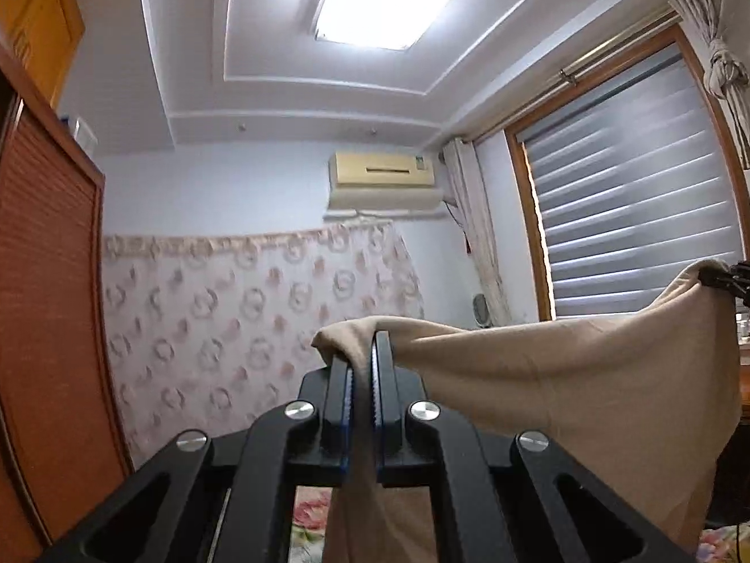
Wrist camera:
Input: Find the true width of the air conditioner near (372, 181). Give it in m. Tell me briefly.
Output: For the air conditioner near (372, 181), the width is 0.41m.
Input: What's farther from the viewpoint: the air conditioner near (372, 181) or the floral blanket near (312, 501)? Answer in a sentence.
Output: When the air conditioner near (372, 181) and the floral blanket near (312, 501) are compared by camera distance, the farther is the air conditioner.
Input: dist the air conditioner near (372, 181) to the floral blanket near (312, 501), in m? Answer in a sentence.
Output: Taking depth into account, the air conditioner near (372, 181) and the floral blanket near (312, 501) are 1.97m apart.
